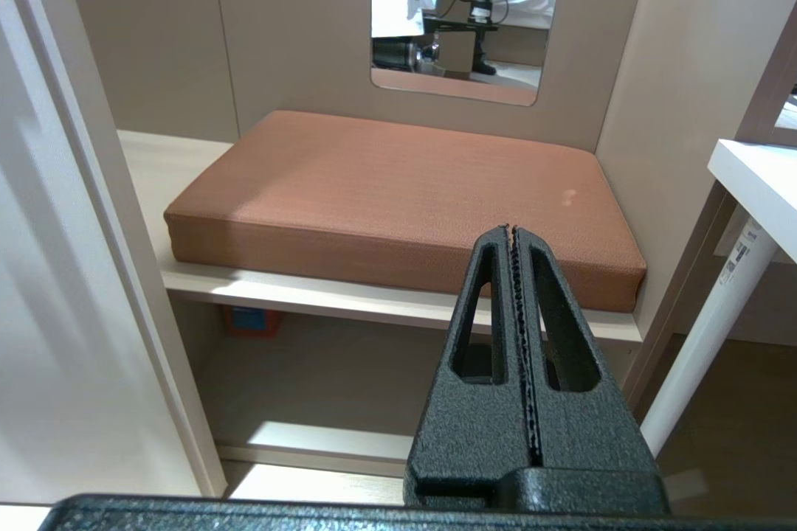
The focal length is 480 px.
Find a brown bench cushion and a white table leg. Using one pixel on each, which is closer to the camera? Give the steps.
Brown bench cushion: pixel (341, 198), depth ≈ 68.6 cm
White table leg: pixel (754, 248), depth ≈ 47.3 cm
Depths: 47.3 < 68.6
Closer: white table leg
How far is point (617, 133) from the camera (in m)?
0.86
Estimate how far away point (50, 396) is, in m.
0.61
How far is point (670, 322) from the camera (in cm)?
61.7
